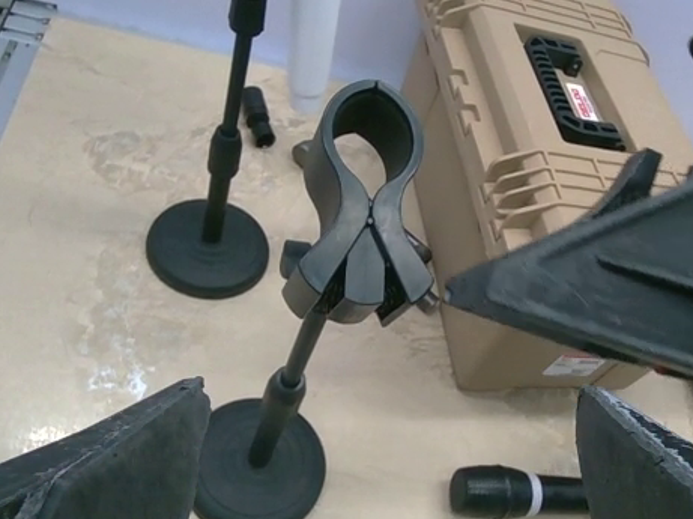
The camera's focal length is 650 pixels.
Prompt: Seen from the wrist camera, is moving the black desk stand @ (358, 274) toward the tan case @ (508, 181) a move to the right or to the left? Format: JSON
Response: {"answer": "right"}

Prompt: left or right: which way does the black desk stand @ (358, 274) go to reach the black microphone @ (495, 492)? Format: JSON
Response: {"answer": "right"}

Prompt: which direction in depth does the tan case @ (508, 181) travel to get to the black desk stand @ (358, 274): farther from the camera or closer to it? Format: JSON
Response: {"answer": "closer"}

Prompt: Does the black desk stand @ (358, 274) lie farther from the camera than the black microphone @ (495, 492), or closer to it? Format: JSON
Response: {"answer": "closer"}

